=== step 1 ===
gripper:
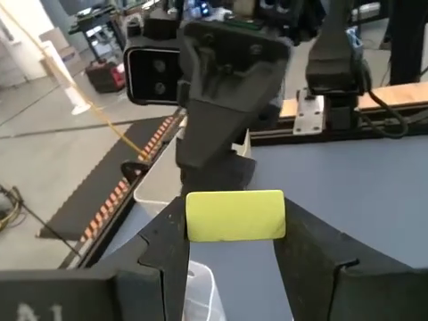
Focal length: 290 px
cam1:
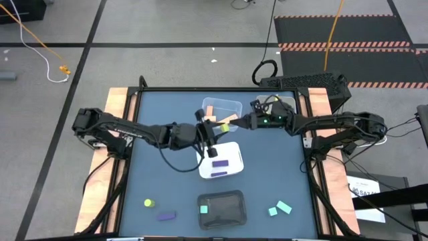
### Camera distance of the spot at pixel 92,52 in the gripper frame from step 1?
13.3 feet

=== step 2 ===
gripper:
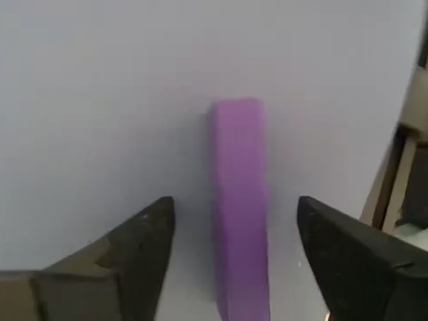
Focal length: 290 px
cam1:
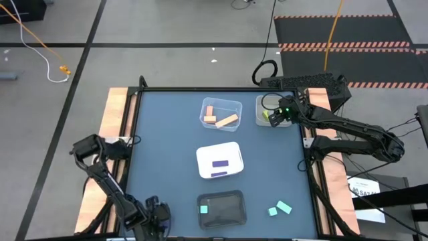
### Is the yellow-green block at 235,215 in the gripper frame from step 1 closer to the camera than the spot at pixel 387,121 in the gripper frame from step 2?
yes

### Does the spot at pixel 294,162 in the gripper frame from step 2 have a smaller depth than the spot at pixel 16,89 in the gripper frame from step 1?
yes

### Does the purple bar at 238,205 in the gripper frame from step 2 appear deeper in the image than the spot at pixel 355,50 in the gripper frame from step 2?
no

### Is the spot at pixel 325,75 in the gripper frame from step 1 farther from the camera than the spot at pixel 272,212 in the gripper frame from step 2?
yes

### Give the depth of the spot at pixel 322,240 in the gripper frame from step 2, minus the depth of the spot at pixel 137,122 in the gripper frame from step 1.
-9.4 feet

